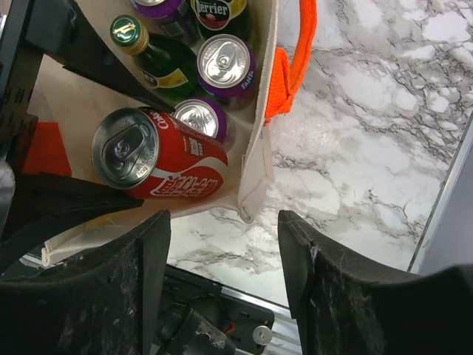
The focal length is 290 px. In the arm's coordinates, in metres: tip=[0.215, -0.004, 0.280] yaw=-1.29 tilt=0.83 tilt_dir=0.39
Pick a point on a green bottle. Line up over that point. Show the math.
Green bottle: pixel (165, 61)
Going straight down, the gripper lands at: (252, 180)
Error right in the picture ≈ -0.078 m
Error up in the picture ≈ 0.126 m
Picture right, in the arm's axes = (cos(yaw), sin(yaw)) = (cos(-1.29), sin(-1.29)) = (0.277, -0.961)
Picture up, in the arm's axes = (-sin(yaw), cos(yaw)) = (0.961, 0.277)
Move = error right × picture right + error up × picture up = -0.078 × (0.277, -0.961) + 0.126 × (0.961, 0.277) = (0.099, 0.110) m
Goal = tip + move = (0.215, -0.004) + (0.099, 0.110) = (0.314, 0.106) m
Length of the move = √(0.099² + 0.110²) = 0.148 m
Lined up before moving (within 0.02 m)? 0.148 ≥ 0.02, so no
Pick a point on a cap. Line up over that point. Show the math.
Cap: pixel (128, 33)
Going straight down, the gripper lands at: (252, 180)
Error right in the picture ≈ -0.087 m
Error up in the picture ≈ 0.128 m
Picture right, in the arm's axes = (cos(yaw), sin(yaw)) = (cos(-1.29), sin(-1.29)) = (0.277, -0.961)
Picture up, in the arm's axes = (-sin(yaw), cos(yaw)) = (0.961, 0.277)
Move = error right × picture right + error up × picture up = -0.087 × (0.277, -0.961) + 0.128 × (0.961, 0.277) = (0.099, 0.119) m
Goal = tip + move = (0.215, -0.004) + (0.099, 0.119) = (0.314, 0.115) m
Length of the move = √(0.099² + 0.119²) = 0.155 m
Lined up before moving (within 0.02 m)? 0.155 ≥ 0.02, so no
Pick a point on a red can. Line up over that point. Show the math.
Red can: pixel (148, 155)
Going straight down, the gripper lands at: (252, 180)
Error right in the picture ≈ -0.053 m
Error up in the picture ≈ 0.031 m
Picture right, in the arm's axes = (cos(yaw), sin(yaw)) = (cos(-1.29), sin(-1.29)) = (0.277, -0.961)
Picture up, in the arm's axes = (-sin(yaw), cos(yaw)) = (0.961, 0.277)
Move = error right × picture right + error up × picture up = -0.053 × (0.277, -0.961) + 0.031 × (0.961, 0.277) = (0.015, 0.060) m
Goal = tip + move = (0.215, -0.004) + (0.015, 0.060) = (0.230, 0.056) m
Length of the move = √(0.015² + 0.060²) = 0.062 m
Lined up before moving (within 0.02 m)? 0.062 ≥ 0.02, so no
